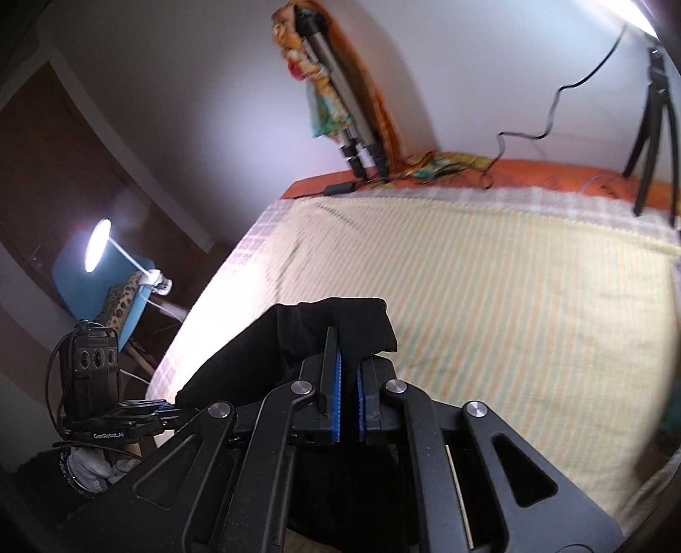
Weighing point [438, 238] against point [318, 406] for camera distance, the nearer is point [318, 406].
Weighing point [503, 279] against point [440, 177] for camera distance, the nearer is point [503, 279].
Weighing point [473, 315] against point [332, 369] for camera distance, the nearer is point [332, 369].
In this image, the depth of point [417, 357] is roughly 235 millimeters.
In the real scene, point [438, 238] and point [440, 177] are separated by 114 millimeters, point to point.
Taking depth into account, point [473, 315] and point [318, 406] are 215 millimeters apart.
